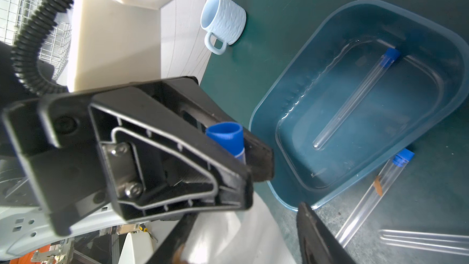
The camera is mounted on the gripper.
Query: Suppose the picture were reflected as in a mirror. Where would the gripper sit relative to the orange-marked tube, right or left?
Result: right
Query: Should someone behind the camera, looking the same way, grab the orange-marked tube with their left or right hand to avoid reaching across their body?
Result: right
